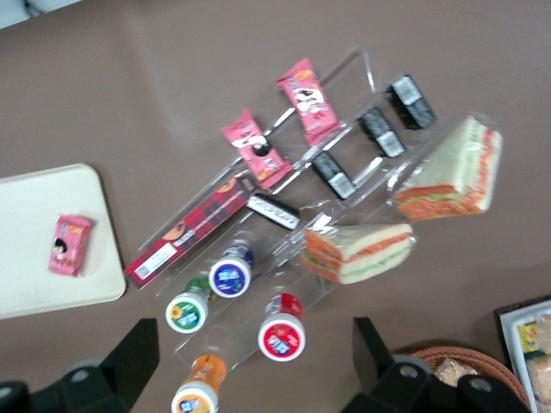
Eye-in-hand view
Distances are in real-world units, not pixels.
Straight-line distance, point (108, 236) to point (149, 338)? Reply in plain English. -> Looks like 56.5 cm.
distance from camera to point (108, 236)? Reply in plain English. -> Roughly 62.7 cm from the viewpoint.
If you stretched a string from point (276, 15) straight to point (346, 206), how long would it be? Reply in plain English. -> roughly 34.7 cm
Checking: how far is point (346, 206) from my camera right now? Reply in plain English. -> Roughly 59.2 cm from the viewpoint.
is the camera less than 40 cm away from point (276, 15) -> no
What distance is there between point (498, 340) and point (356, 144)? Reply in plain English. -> I get 46.0 cm.
